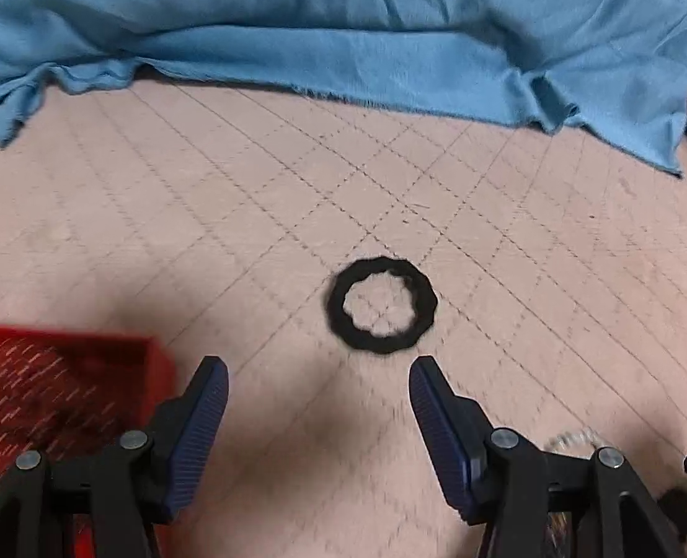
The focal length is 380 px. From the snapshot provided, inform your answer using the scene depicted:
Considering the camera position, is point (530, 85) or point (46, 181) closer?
point (46, 181)

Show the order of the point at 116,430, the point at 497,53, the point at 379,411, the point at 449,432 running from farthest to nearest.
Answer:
the point at 497,53 → the point at 379,411 → the point at 116,430 → the point at 449,432

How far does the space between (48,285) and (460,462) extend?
224 millimetres

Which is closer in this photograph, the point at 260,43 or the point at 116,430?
the point at 116,430

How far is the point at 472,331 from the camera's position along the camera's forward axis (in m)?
0.198

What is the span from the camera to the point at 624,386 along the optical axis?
0.190 metres

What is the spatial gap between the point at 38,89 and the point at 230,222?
0.272 m

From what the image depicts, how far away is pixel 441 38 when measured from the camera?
29.8 centimetres

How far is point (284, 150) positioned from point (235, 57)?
12.5 centimetres

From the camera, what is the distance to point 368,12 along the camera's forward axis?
27.3 centimetres

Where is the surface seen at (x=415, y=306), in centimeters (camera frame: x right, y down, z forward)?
(3.8, 1.5, 20.0)

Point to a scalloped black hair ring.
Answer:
[381,305]

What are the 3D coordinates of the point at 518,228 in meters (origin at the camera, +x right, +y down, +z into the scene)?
(0.120, -0.034, 0.240)

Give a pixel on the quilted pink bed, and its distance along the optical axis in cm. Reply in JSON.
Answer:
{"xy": [541, 285], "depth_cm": 21.9}

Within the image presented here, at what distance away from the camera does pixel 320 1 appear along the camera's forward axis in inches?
10.27

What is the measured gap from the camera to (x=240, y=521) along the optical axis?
0.136 metres

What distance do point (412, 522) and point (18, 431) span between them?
0.579ft

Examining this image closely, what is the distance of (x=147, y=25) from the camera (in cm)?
25.3

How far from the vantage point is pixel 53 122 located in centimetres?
24.5
